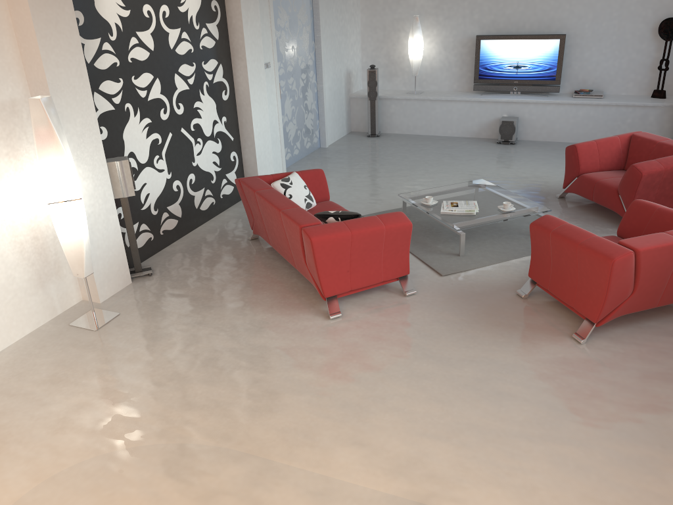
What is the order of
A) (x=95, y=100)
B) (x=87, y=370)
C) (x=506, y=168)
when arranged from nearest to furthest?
(x=87, y=370) < (x=95, y=100) < (x=506, y=168)

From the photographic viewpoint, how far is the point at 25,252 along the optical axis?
14.7 feet

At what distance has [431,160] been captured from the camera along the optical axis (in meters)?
8.55

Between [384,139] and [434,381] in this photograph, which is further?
[384,139]

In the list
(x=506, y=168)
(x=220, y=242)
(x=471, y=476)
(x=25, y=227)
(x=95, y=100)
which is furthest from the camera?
(x=506, y=168)

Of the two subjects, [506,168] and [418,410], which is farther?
[506,168]

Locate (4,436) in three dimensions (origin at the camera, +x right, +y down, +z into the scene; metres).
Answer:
(-2.00, 1.11, 3.52)

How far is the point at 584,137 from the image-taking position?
9045 millimetres

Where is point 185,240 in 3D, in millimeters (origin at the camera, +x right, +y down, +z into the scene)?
(-1603, -129, 6193)

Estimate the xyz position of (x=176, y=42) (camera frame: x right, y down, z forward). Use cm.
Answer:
(-159, -209, 579)

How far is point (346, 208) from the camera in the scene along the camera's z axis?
22.6 ft

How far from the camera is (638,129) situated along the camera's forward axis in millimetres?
8714

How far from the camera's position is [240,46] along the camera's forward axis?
660 cm

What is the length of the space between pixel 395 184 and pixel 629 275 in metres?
4.01

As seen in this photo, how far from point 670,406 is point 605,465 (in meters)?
0.73

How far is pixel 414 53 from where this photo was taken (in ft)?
31.8

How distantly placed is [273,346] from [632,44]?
7737 mm

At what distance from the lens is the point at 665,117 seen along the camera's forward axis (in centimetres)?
852

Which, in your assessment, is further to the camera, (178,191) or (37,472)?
(178,191)

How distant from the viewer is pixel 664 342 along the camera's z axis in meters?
4.12

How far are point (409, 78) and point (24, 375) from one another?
321 inches

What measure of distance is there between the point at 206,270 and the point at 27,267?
1.53m

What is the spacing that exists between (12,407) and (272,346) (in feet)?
5.68
